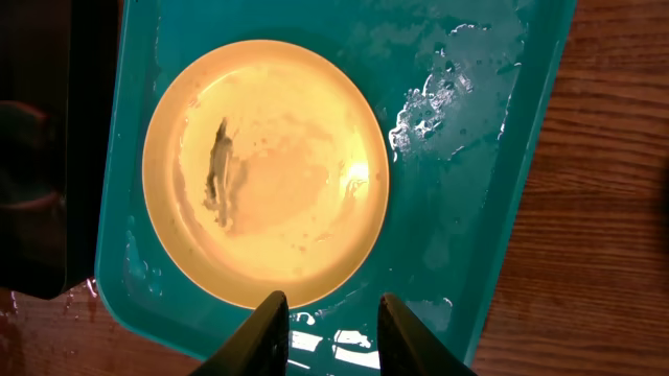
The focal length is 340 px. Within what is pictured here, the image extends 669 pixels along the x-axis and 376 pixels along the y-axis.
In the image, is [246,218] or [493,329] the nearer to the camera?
[493,329]

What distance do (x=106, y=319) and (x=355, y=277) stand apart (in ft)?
0.786

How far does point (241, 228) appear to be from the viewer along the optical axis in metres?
0.260

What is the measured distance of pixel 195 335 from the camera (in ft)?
0.891

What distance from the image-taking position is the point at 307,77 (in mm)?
234

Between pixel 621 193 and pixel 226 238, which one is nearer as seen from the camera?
pixel 621 193

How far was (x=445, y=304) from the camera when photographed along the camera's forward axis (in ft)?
0.740

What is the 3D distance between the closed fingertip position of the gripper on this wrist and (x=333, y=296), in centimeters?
15.8

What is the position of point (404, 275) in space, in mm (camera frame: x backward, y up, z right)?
(-232, -60, 50)

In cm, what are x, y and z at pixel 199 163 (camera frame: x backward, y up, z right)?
(-26.5, 1.8, -10.4)

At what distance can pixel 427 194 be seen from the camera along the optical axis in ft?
0.734

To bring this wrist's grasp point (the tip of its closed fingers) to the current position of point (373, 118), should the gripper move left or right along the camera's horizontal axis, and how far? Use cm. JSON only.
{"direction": "right", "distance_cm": 2.7}

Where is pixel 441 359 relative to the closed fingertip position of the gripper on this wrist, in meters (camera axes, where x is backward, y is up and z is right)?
(0.036, 0.005, 0.019)

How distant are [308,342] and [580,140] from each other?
0.226 metres

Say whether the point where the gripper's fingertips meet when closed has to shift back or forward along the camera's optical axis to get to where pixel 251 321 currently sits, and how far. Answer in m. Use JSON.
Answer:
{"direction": "back", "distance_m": 0.021}

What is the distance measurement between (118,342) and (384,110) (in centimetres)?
30.9

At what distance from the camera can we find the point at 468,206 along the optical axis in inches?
8.54

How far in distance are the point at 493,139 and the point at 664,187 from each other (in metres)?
0.095

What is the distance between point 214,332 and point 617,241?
0.288 metres

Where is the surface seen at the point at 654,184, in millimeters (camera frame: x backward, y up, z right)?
(-192, 1, 185)

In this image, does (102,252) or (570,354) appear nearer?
(570,354)

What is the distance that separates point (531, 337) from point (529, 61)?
17.3cm

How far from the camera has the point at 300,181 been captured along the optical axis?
0.244m

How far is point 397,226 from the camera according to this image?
0.755 feet

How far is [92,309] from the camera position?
0.310 meters
